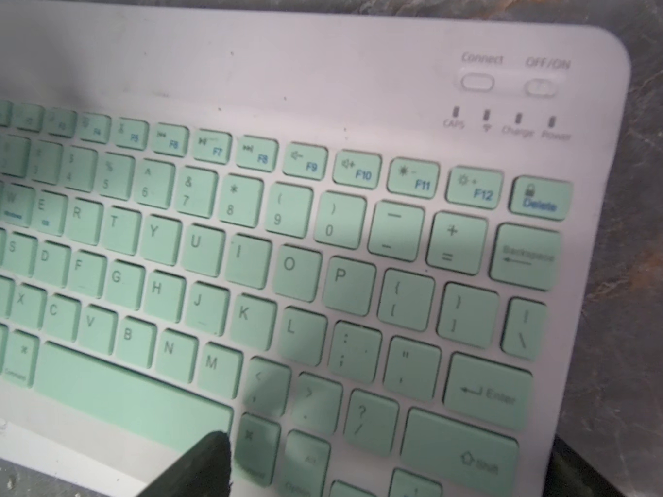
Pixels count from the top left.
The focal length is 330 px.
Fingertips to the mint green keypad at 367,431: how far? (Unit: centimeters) 0.9
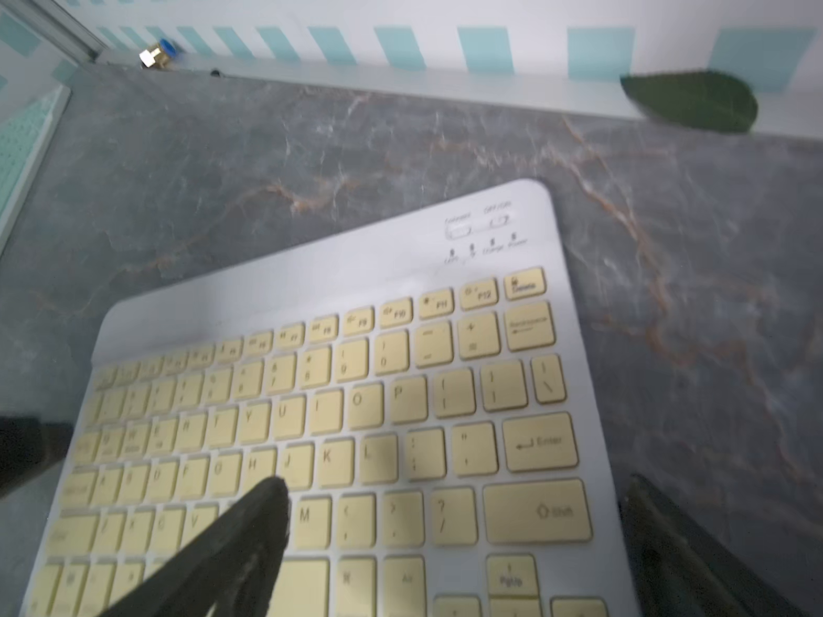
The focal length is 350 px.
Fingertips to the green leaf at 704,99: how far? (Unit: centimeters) 17.8
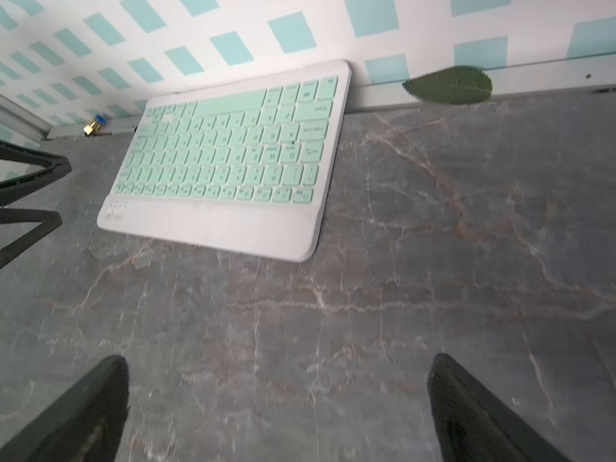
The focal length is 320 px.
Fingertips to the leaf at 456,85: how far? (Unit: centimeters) 21.6
